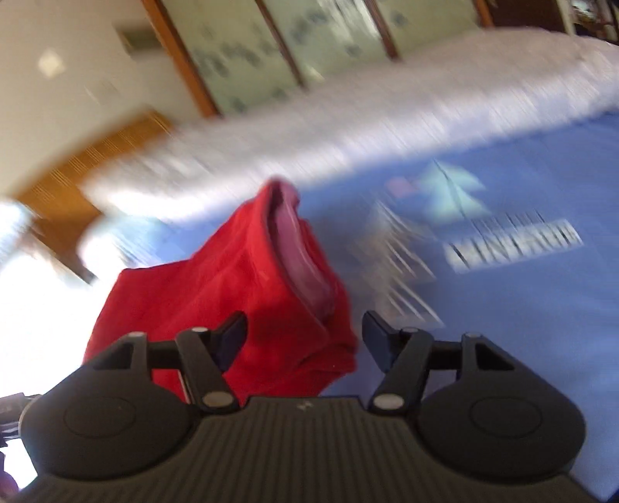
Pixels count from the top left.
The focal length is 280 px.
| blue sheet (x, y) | [503, 309] |
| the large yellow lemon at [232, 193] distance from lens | No large yellow lemon in view |
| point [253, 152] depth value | 79.5 cm |
